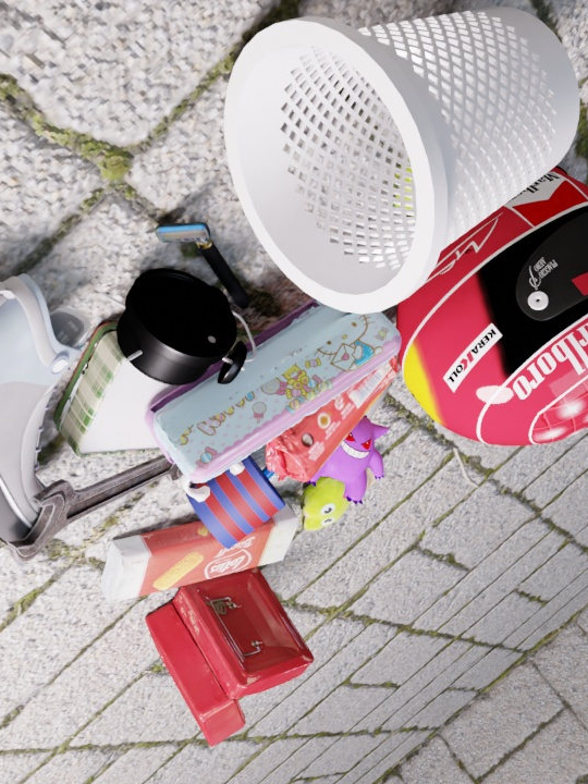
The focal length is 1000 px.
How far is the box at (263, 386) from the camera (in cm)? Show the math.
Edges: (159, 449), (393, 324)
Real size ≈ 22.3 cm
Size in pixels = √((393 − 159)² + (449 − 324)²) = 265 px
Depth = focal length × real size ÷ size in pixels = 1000 × 22.3 ÷ 265 = 84.2 cm
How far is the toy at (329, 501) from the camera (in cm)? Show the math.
Edges: (322, 477), (322, 529)
Real size ≈ 6.3 cm
Size in pixels = 529 − 477 = 52 px
Depth = focal length × real size ÷ size in pixels = 1000 × 6.3 ÷ 52 = 121.2 cm
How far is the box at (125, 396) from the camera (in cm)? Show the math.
Edges: (114, 323), (67, 440)
Real size ≈ 11.0 cm
Size in pixels = √((114 − 67)² + (440 − 323)²) = 126 px
Depth = focal length × real size ÷ size in pixels = 1000 × 11.0 ÷ 126 = 87.3 cm
